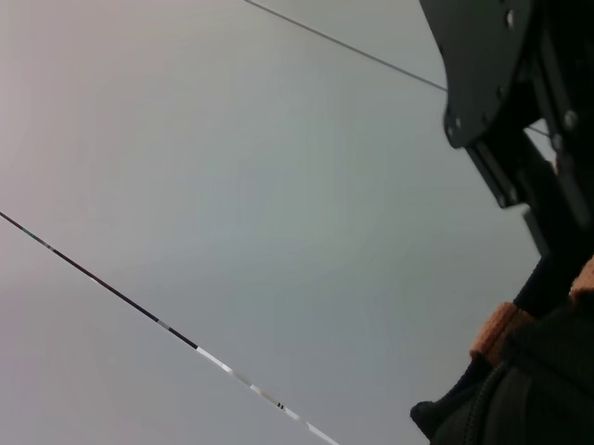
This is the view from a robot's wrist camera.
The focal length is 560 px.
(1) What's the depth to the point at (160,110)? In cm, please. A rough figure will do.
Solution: It's 71 cm away.
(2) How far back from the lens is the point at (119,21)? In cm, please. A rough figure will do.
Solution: About 77 cm.
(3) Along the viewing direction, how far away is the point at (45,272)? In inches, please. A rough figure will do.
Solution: 25 in, roughly.
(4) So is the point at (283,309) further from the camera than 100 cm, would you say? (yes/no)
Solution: No.
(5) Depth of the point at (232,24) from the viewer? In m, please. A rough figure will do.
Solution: Estimated at 0.75 m.
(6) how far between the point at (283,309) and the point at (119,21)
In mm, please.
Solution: 463 mm
